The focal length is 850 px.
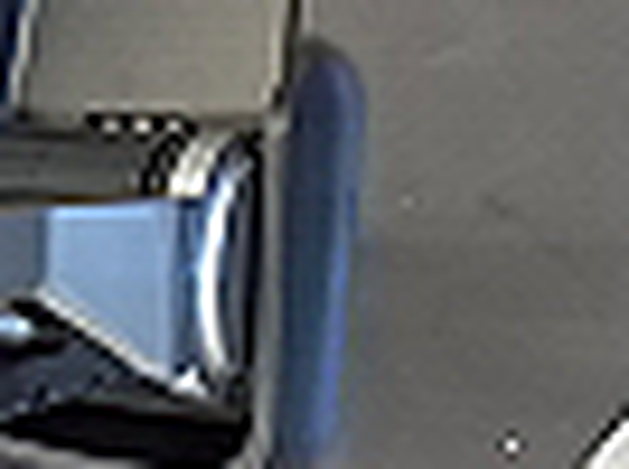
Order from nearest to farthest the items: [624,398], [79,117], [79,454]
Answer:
[624,398] < [79,454] < [79,117]

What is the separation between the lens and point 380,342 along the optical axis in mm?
402

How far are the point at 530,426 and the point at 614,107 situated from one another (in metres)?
0.14

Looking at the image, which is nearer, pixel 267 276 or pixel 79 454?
pixel 267 276

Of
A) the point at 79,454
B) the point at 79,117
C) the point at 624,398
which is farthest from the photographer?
the point at 79,117

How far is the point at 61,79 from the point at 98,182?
0.18 m

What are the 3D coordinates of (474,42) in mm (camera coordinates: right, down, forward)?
(73, -90, 403)

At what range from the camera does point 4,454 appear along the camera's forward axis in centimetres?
43.6

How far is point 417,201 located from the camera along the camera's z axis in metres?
0.40

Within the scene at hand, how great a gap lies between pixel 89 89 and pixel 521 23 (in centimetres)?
24.9

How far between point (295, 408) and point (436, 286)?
8.5 centimetres

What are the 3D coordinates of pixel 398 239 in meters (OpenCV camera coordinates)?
(0.037, 0.002, 0.403)

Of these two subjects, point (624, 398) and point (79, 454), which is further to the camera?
point (79, 454)

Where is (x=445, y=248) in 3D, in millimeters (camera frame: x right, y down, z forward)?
(58, 6, 400)

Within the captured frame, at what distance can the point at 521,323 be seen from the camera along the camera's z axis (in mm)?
393

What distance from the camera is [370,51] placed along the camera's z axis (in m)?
0.41

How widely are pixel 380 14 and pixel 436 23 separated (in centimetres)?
2.7

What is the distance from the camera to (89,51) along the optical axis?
499mm

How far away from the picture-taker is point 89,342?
0.30m

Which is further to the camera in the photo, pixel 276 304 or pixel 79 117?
pixel 79 117

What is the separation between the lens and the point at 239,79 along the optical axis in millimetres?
469

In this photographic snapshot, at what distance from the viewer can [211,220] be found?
349 millimetres

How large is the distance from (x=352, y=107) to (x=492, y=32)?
0.07 m
